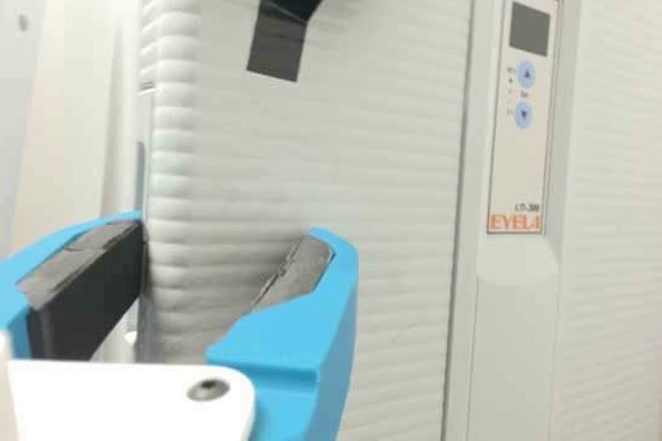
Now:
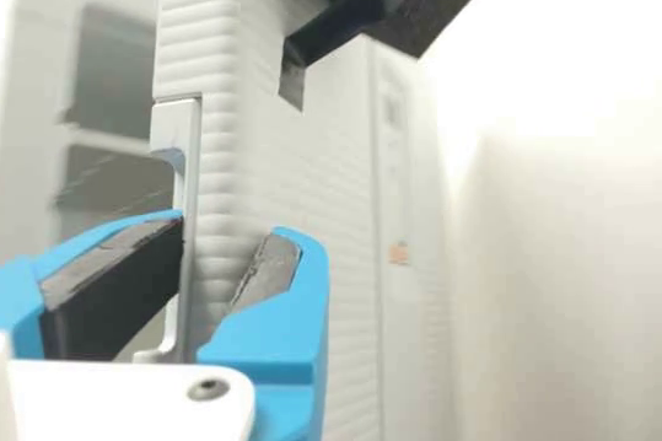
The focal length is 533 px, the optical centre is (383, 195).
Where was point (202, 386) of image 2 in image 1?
on the gripper
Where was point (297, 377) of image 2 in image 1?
moved
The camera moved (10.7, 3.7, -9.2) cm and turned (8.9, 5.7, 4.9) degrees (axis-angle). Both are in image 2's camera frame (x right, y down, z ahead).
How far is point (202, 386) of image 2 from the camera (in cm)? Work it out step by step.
Same point in image 1: it moves with the camera, so can't triangulate
Depth ≈ 7.0 cm
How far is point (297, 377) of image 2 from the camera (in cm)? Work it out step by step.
Same point in image 1: it moved, so can't triangulate
Depth ≈ 7.6 cm
